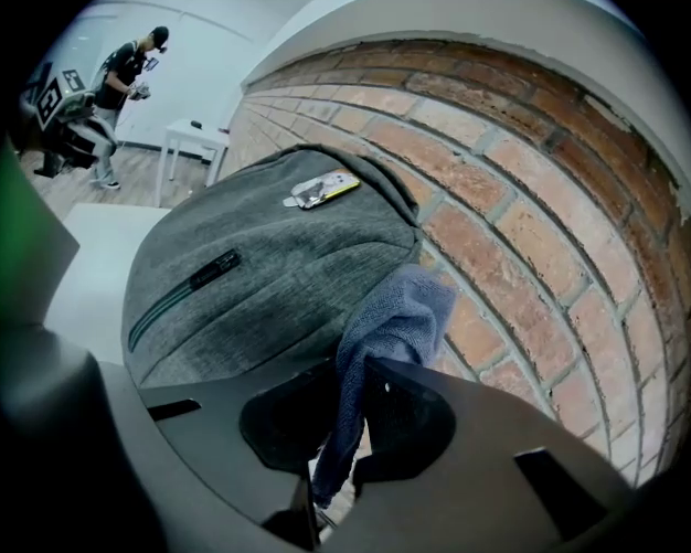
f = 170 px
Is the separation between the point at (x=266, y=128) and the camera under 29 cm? No.
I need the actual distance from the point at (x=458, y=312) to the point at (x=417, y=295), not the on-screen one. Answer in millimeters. Approx. 94 mm.
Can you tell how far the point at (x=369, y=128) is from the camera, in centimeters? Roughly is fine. Approx. 22 cm.
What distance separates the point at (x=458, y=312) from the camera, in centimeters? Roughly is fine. Approx. 16 cm.
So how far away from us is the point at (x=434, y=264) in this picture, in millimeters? Approx. 175 mm.
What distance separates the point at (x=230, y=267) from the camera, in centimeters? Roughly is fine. Approx. 11 cm.
